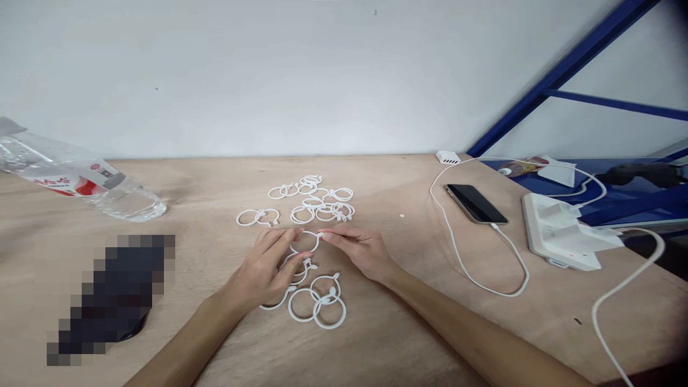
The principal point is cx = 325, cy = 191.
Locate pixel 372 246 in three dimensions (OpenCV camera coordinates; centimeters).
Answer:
(6.6, 10.2, 23.4)

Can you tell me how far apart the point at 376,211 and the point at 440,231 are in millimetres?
134

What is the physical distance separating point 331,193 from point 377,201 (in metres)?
0.11

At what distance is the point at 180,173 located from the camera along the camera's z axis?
43.1 centimetres

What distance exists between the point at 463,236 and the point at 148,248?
22.10 inches

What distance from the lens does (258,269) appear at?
19.2 centimetres

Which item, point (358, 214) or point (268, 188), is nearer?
point (358, 214)

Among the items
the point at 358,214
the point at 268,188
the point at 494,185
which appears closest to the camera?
the point at 358,214

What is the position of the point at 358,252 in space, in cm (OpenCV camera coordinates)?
(4.4, 10.6, 22.2)

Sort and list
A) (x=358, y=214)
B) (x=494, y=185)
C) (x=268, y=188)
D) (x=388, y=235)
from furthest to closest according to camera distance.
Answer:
1. (x=494, y=185)
2. (x=268, y=188)
3. (x=358, y=214)
4. (x=388, y=235)

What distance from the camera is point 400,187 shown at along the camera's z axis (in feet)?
1.44

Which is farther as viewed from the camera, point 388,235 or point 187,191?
point 187,191

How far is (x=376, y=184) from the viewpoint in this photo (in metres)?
0.44

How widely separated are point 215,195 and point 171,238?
5.95 inches

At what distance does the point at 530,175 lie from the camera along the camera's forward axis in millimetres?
638

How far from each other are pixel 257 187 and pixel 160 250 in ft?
0.72

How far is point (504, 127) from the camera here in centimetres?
52.3

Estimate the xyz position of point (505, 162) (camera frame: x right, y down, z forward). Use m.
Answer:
(0.654, -0.140, 0.605)

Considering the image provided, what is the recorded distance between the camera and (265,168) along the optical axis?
0.47m

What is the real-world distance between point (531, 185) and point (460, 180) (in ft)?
1.37

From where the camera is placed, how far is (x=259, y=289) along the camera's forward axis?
7.62 inches

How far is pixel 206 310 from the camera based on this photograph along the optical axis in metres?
0.19
